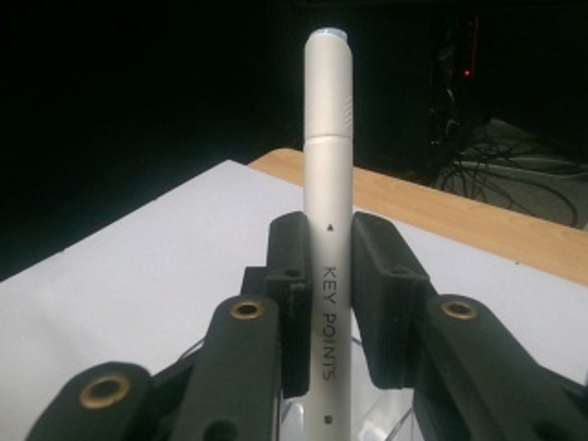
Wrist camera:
Depth reading at the white marker at pixel x=331, y=138? Reply in plain English. I'd say 9 centimeters.
in the picture how much farther away the point at x=487, y=50 is than the point at x=160, y=236
Reply in plain English. Around 126 centimeters, I think.
What's farther from the viewpoint: the point at x=555, y=157 or the point at x=193, y=252? Reply in plain English. The point at x=555, y=157 is further.
I want to know how far the point at x=226, y=186 is from the camera. Reply in plain English. 52 centimeters from the camera.
Can you see whether the point at x=162, y=140 or the point at x=135, y=221 is farther from the camera? Reply in plain English. the point at x=162, y=140
